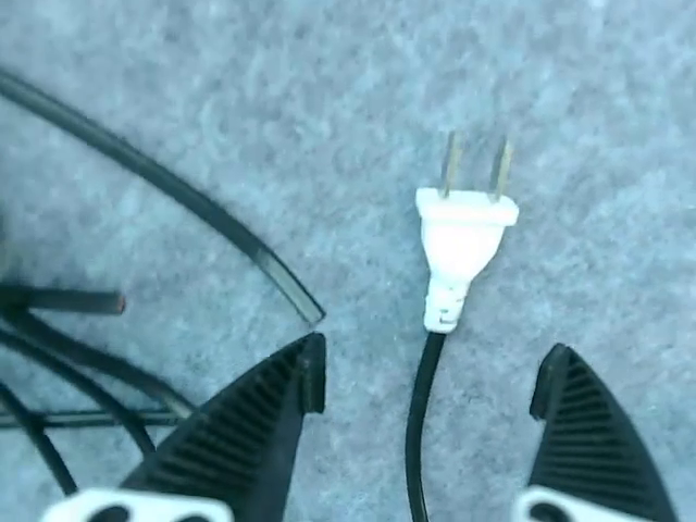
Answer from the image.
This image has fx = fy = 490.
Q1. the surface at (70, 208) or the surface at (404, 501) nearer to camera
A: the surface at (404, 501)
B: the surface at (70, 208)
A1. B

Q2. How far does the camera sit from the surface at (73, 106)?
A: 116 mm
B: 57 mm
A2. A

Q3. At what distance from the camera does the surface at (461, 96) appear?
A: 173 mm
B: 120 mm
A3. B

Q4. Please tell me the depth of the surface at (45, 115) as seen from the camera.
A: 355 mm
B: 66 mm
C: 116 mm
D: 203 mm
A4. C

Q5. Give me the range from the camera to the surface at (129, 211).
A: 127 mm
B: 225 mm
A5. A

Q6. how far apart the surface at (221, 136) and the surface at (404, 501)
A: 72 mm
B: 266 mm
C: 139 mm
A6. C

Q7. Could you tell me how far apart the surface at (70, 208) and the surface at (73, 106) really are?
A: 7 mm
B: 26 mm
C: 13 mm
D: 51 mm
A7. B

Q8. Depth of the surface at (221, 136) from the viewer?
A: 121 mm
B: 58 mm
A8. A

